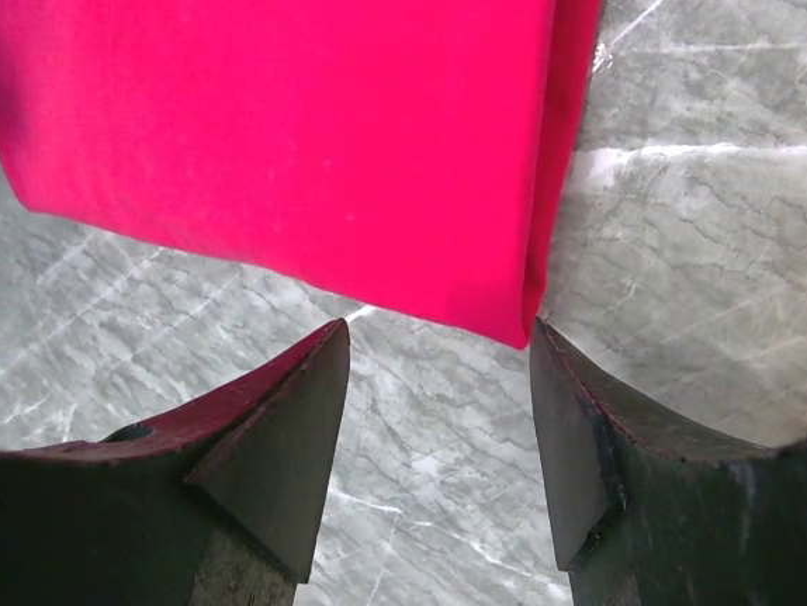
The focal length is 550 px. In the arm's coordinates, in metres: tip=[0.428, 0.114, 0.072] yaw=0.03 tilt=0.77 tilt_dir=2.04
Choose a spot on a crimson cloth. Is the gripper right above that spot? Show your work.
Crimson cloth: at (340, 110)
Spot straight below the gripper: (476, 306)
Gap right in the picture: about -0.047 m
Gap up in the picture: about 0.061 m
Picture right, in the arm's axes = (cos(yaw), sin(yaw)) = (cos(0.03), sin(0.03)) = (1.000, 0.030)
Picture up, in the arm's axes = (-sin(yaw), cos(yaw)) = (-0.030, 1.000)
Move = gap right * picture right + gap up * picture up = -0.047 * (1.000, 0.030) + 0.061 * (-0.030, 1.000) = (-0.049, 0.060) m
Target = tip + move = (0.428, 0.114) + (-0.049, 0.060) = (0.379, 0.174) m
Length of the move = sqrt((-0.049)^2 + 0.060^2) = 0.077 m
Lined up (within 0.02 m)? 0.077 >= 0.02, so no
